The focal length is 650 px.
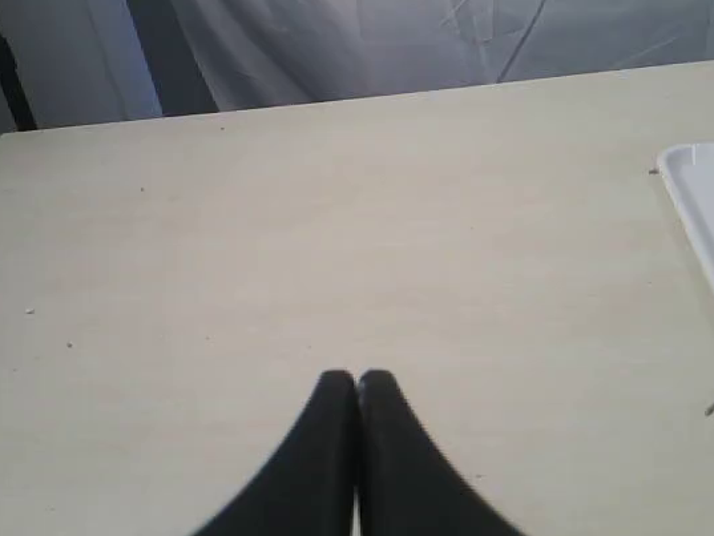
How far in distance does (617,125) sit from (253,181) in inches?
12.19

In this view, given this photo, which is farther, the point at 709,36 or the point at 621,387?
the point at 709,36

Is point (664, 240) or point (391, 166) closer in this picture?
point (664, 240)

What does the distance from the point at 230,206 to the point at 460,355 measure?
239 mm

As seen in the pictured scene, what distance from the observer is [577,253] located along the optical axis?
420 mm

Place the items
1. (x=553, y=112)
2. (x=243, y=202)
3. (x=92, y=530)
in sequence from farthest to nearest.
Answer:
(x=553, y=112), (x=243, y=202), (x=92, y=530)

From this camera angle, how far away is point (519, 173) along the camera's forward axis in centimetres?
50.7

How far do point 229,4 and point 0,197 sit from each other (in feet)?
1.256

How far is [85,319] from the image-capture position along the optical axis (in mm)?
420

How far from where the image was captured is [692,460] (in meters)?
0.295

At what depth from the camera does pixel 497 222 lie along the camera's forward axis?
456mm

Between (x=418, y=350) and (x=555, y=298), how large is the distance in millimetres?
90

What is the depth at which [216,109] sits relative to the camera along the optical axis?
0.951 meters

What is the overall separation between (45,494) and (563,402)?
253 millimetres

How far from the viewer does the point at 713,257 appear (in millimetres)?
392

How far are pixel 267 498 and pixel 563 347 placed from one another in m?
0.306

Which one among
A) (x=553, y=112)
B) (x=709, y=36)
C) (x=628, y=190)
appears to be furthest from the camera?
(x=709, y=36)

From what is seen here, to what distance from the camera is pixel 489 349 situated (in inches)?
14.19

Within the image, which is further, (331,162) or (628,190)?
(331,162)

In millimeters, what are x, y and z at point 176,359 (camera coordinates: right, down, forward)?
(-105, 53, 382)

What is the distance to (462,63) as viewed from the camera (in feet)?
2.532

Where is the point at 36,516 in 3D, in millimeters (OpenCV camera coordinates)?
(-148, 115, 310)

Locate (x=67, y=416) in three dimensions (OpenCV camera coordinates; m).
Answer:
(-0.155, 0.080, 0.356)
